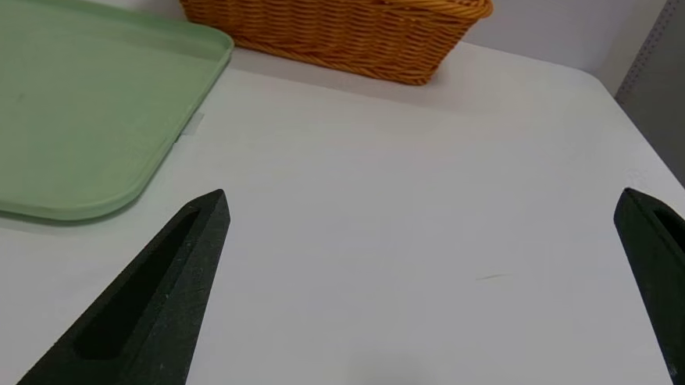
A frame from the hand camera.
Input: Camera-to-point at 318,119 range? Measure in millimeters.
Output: The point at 318,119 sits 397 millimeters from the camera.
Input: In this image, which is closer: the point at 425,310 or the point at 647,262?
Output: In this photo, of the point at 425,310 and the point at 647,262, the one closer to the camera is the point at 647,262.
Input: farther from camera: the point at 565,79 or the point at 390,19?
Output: From the camera's viewpoint, the farther of the point at 565,79 and the point at 390,19 is the point at 565,79.
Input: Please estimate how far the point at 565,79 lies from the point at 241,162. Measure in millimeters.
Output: Measured point to point, the point at 565,79 and the point at 241,162 are 429 millimeters apart.
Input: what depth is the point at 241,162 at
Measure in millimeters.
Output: The distance from the camera to the point at 241,162 is 335 millimeters.
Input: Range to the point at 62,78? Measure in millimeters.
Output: The camera is separated from the point at 62,78 by 375 millimeters.
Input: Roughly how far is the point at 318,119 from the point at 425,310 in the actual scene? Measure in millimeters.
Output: The direct distance between the point at 318,119 and the point at 425,310 works out to 193 millimeters.
